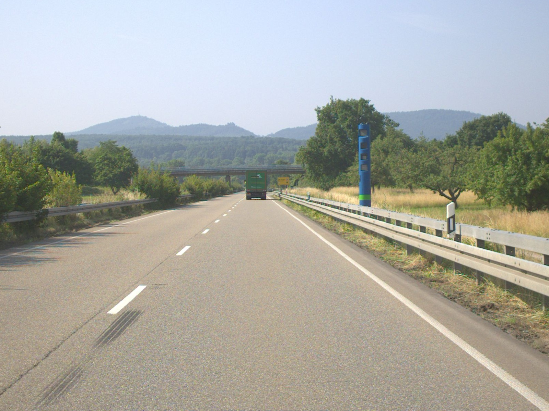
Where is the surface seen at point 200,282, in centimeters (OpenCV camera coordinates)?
(-117, 121, 1857)

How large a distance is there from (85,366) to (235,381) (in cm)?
148

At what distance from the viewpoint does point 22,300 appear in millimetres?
15411

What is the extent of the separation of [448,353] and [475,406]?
2.55m

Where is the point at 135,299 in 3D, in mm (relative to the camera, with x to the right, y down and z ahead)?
(-1847, 1237, 15583)

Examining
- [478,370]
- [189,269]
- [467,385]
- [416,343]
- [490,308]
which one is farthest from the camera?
[189,269]

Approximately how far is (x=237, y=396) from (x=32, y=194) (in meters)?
28.3

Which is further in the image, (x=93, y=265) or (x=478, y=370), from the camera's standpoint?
(x=93, y=265)

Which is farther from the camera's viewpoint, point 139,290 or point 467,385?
point 139,290

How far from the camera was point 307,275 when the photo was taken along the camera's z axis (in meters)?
19.9

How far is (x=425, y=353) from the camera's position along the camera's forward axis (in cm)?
1081

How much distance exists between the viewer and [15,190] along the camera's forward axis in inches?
1223

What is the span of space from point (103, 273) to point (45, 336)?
8.26 metres

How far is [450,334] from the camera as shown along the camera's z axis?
1226 centimetres

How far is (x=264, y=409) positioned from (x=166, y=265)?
14462 mm

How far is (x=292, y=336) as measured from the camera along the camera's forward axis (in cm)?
1192

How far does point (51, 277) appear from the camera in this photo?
1907 cm

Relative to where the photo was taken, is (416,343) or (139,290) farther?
(139,290)

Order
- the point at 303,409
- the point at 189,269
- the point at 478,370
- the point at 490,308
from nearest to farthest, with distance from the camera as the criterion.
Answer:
the point at 303,409 < the point at 478,370 < the point at 490,308 < the point at 189,269

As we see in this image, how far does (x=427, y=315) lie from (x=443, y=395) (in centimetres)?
533

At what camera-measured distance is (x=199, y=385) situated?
8986 millimetres

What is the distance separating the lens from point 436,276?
2084cm

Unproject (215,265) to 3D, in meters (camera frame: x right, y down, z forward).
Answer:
(-1.13, 1.15, 22.41)
